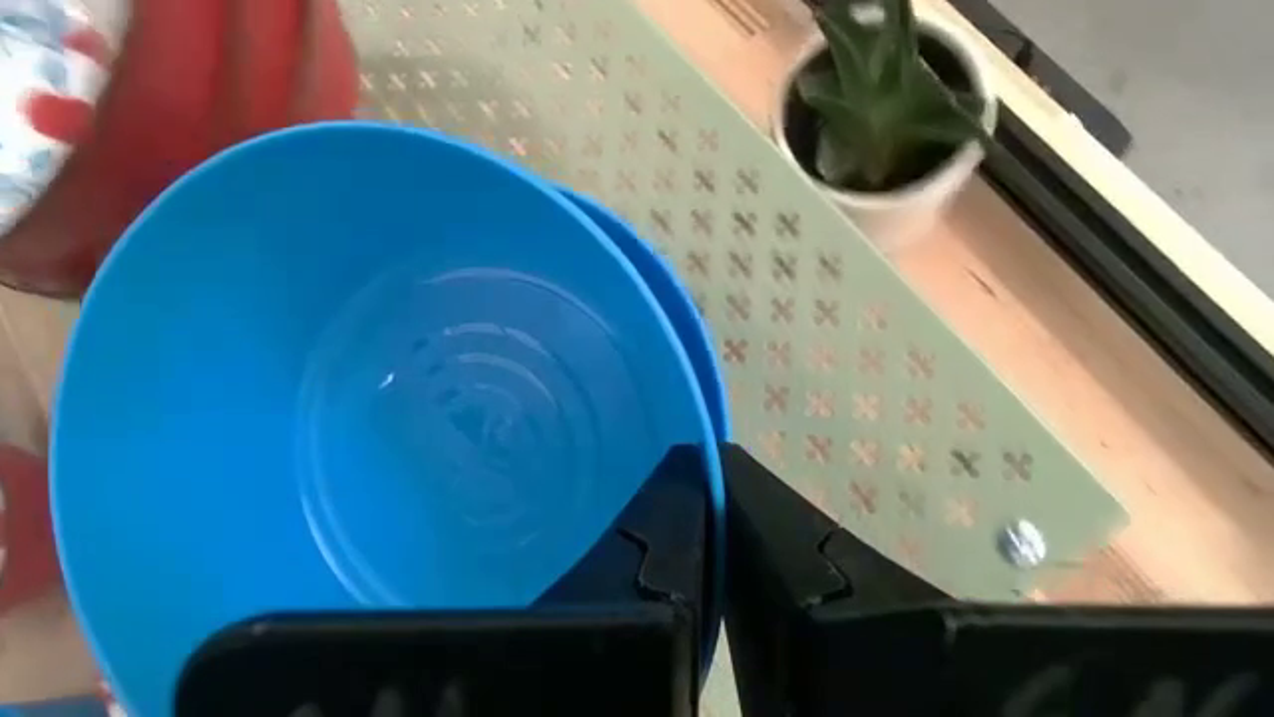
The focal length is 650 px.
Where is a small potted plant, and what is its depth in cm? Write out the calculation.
Position in the image: (886, 100)
Edge pixels: (803, 47), (969, 179)
Size in pixels = √((969 − 803)² + (179 − 47)²) = 212 px
True size ≈ 7.6 cm
Depth = focal length × true size / size in pixels = 650 × 7.6 / 212 = 23.3 cm
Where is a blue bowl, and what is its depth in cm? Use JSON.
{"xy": [383, 399], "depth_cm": 14.5}
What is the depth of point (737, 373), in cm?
16.9
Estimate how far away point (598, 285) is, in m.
0.121
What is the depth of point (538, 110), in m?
0.191
